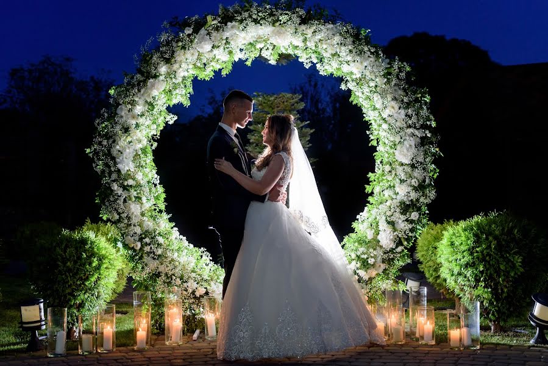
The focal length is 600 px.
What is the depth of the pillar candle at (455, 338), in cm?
574.6
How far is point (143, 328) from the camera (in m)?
6.01
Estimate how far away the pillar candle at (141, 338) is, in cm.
599.2
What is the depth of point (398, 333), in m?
5.97
